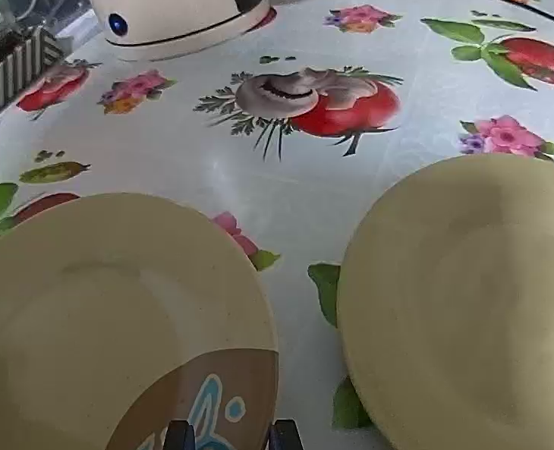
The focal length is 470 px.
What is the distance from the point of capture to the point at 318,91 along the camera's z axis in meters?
0.273

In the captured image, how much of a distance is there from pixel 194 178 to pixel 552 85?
0.235m

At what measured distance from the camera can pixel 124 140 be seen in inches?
10.79

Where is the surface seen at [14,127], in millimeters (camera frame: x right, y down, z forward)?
(-201, -85, 321)

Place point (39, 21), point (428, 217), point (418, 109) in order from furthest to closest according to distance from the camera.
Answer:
point (39, 21) > point (418, 109) > point (428, 217)

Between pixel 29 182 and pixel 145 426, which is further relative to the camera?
pixel 29 182

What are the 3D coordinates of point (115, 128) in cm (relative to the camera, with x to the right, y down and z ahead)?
(-10.1, -6.5, 28.5)

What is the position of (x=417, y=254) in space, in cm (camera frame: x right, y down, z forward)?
(5.4, 1.0, 17.2)

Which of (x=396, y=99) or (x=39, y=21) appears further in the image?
(x=39, y=21)

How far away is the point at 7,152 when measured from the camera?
0.300 meters

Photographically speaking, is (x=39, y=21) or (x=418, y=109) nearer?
(x=418, y=109)

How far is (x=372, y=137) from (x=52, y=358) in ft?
0.602

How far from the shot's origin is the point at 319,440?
14.4 centimetres

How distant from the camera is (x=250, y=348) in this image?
0.414 feet

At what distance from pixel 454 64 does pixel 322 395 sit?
233mm

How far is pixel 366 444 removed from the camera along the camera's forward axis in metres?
0.141

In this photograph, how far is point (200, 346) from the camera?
133 millimetres

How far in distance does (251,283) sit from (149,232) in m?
0.044

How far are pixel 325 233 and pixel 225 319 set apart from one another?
8.1cm

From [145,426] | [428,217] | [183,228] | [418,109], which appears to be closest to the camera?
[145,426]

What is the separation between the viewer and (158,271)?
0.149m

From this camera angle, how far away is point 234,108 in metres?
0.274
